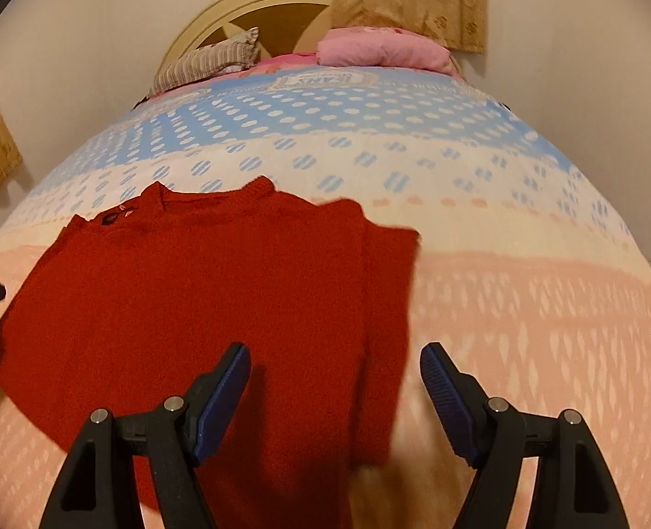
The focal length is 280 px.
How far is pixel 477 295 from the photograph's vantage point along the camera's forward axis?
7.02 inches

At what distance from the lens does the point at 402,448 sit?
0.117 metres

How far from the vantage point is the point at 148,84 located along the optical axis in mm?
1426

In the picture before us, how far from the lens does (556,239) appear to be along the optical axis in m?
0.212

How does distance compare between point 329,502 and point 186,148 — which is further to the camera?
point 186,148

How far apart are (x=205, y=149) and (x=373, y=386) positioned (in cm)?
41.3

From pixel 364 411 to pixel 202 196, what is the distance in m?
0.264

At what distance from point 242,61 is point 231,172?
4.148ft

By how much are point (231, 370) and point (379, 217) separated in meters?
0.188

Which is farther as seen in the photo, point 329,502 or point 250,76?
point 250,76

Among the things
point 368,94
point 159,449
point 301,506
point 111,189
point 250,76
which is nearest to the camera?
point 159,449

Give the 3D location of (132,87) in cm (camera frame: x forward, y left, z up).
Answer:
(142.6, 145.2, 133.6)

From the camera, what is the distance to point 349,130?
387 mm

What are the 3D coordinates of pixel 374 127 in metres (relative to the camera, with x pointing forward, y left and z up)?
(0.393, -0.074, 0.209)

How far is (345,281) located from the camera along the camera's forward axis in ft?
0.589

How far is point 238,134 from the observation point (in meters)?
0.422

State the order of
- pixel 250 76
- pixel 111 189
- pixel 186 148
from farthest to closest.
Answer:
pixel 250 76
pixel 186 148
pixel 111 189

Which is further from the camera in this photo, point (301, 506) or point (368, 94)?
point (368, 94)

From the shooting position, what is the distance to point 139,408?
127 mm

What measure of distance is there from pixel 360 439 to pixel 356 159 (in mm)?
289

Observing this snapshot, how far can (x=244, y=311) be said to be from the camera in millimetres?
173

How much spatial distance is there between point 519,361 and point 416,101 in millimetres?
560

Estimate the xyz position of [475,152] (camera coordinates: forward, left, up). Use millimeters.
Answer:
(332, -206, 158)
